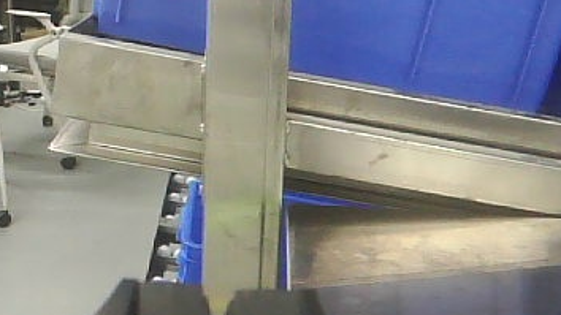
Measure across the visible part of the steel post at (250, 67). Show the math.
Physical size ≈ 6.2 cm
Opposite edges: (205, 66), (287, 69)
Size in pixels = √((287 - 205)² + (69 - 66)²) = 82 px
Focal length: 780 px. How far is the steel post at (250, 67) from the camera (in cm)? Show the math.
Distance from the camera = focal length × physical size / size in pixels = 780 × 6.2 / 82 = 59.0 cm
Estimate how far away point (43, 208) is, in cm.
291.7
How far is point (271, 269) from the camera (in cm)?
63.5
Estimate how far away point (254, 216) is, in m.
0.624
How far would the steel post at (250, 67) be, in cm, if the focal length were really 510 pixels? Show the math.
Distance from the camera = focal length × physical size / size in pixels = 510 × 6.2 / 82 = 38.6 cm
